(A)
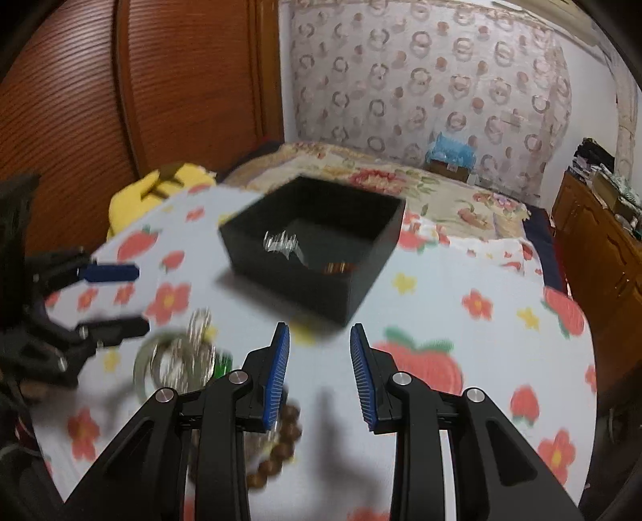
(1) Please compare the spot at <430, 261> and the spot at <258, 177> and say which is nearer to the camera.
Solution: the spot at <430, 261>
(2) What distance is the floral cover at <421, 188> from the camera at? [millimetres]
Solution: 1014 mm
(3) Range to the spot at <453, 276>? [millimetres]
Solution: 228 mm
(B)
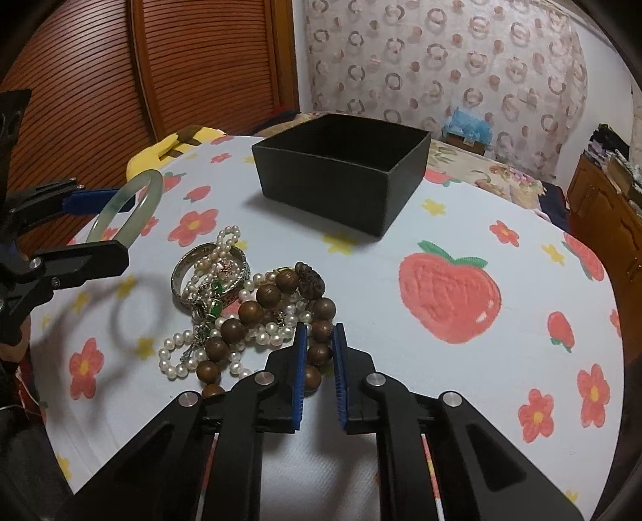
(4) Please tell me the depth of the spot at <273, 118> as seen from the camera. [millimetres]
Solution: 1108 mm
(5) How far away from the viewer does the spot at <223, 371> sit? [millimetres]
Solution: 125 mm
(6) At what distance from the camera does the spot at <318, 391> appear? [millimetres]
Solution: 117 mm
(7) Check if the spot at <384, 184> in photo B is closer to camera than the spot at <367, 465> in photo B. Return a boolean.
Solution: false
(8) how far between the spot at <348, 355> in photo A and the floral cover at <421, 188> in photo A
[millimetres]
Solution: 1045 mm
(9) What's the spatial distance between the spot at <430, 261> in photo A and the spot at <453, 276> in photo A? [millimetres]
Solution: 30 mm
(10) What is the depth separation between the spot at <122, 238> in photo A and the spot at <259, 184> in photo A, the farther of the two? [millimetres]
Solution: 629 mm
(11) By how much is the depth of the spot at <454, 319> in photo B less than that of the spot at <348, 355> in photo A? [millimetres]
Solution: 37 mm
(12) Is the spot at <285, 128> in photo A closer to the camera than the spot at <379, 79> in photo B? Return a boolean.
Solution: false
